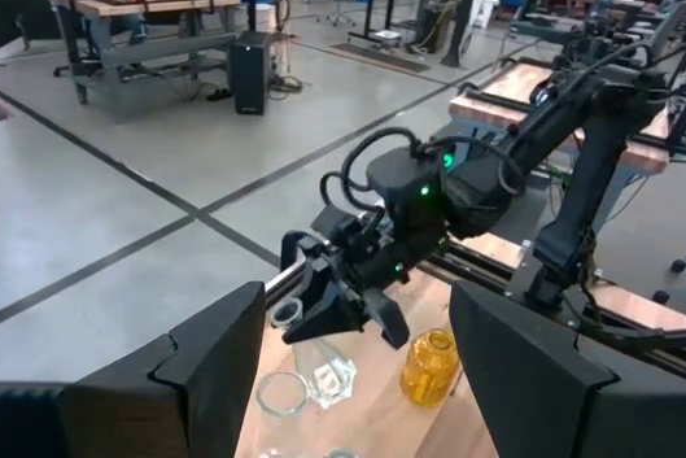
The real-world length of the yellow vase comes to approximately 0.10 m.
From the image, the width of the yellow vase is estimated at 0.06 m.
